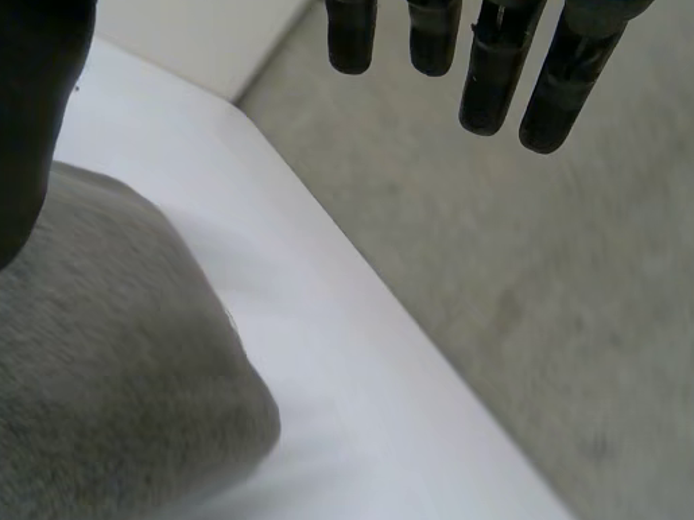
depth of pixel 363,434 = 0.429 m
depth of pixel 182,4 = 0.763 m
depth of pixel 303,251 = 0.639 m
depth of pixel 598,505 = 0.583 m
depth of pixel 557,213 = 0.645 m
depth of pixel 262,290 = 0.498 m
